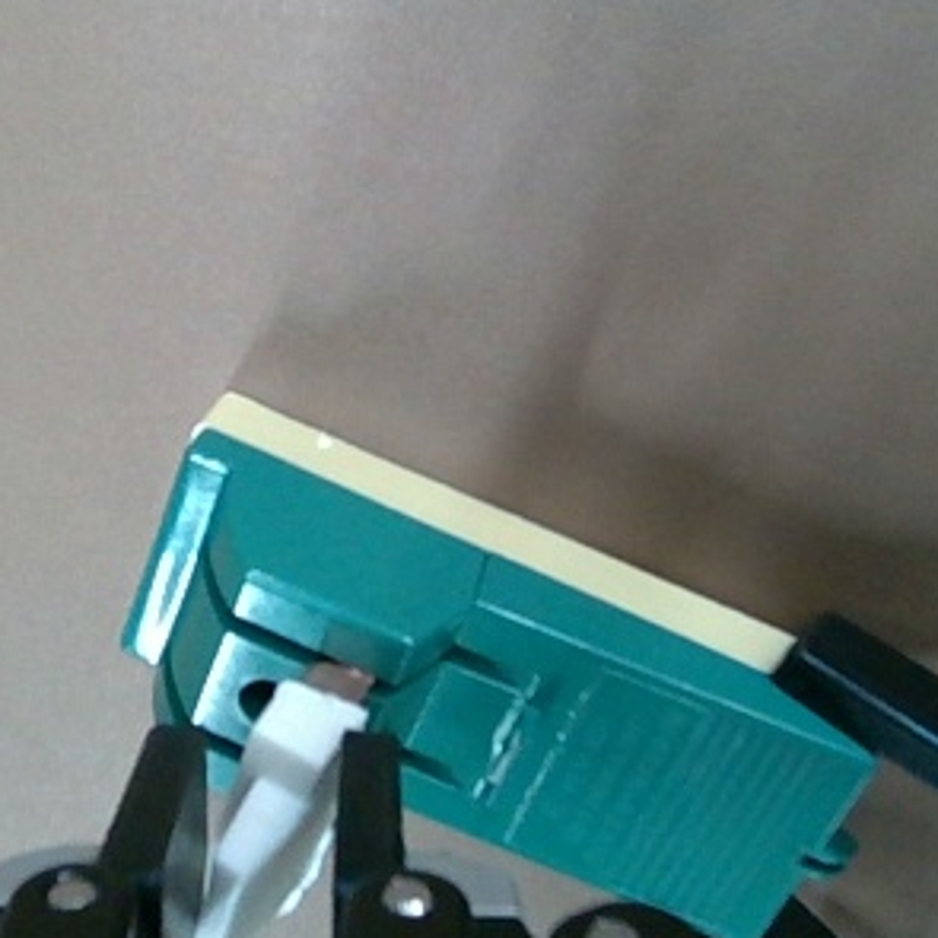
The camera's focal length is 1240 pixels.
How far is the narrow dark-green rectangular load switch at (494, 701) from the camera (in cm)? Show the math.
Real size ≈ 12.2 cm
Edges: (153, 553), (847, 855)
Apparent size = √((847 − 153)² + (855 − 553)²) = 757 px
Distance from the camera = focal length × real size / apparent size = 1240 × 12.2 / 757 = 20.0 cm
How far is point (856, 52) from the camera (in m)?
0.18
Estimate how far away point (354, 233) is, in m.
0.20
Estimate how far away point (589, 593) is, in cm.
20.0
